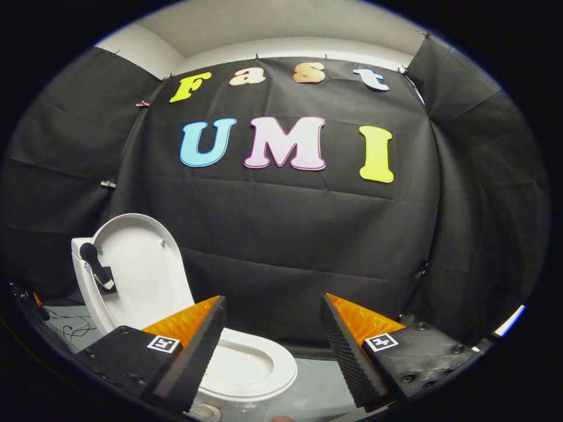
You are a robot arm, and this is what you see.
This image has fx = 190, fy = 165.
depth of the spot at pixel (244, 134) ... 886 millimeters.
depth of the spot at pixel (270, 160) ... 833 millimeters.
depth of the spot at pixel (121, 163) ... 950 millimeters.
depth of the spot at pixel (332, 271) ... 716 millimeters.
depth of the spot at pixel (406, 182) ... 717 millimeters.
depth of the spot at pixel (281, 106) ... 882 millimeters.
